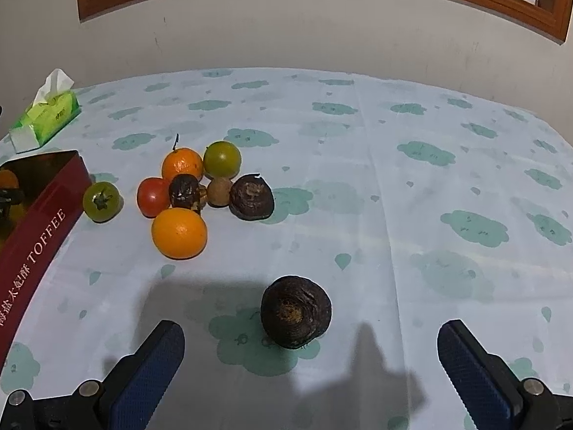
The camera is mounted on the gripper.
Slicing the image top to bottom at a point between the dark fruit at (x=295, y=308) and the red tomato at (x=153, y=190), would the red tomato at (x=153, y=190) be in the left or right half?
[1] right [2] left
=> [2]
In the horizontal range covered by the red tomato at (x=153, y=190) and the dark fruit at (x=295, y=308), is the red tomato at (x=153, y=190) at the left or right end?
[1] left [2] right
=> [1]
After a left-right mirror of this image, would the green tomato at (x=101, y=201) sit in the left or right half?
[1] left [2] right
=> [2]
